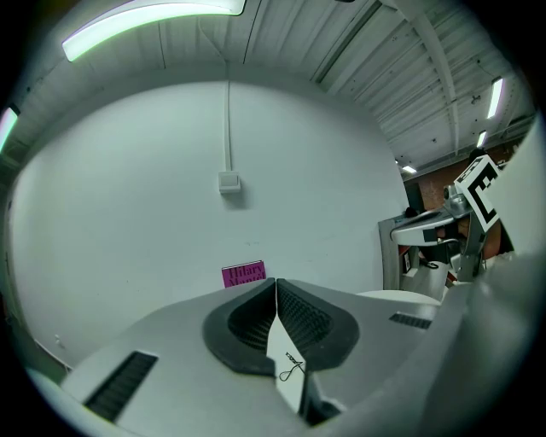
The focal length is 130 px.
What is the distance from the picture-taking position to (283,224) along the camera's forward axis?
58.1 centimetres

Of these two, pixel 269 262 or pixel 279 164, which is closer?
pixel 269 262

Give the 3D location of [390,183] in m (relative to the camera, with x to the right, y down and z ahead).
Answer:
(1.181, -0.349, 1.002)

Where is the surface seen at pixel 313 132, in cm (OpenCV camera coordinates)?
(27.3, -57.1, 74.9)

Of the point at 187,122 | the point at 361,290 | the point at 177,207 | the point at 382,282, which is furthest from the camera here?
the point at 382,282

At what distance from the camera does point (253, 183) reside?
1.865 ft

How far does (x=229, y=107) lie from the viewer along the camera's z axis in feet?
1.94

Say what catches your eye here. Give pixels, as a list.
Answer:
- white wall (127, 196)

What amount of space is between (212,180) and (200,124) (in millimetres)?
345

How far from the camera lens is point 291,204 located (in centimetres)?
61.0

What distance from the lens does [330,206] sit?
68.4 cm

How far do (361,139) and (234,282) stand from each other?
1466mm

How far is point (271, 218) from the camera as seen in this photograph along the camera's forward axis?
22.36 inches

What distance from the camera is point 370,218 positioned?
0.79 metres

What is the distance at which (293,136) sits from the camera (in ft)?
2.25

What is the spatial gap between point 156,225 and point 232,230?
321mm

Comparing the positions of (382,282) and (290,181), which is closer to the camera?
(290,181)

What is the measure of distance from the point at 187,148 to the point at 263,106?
53.9cm
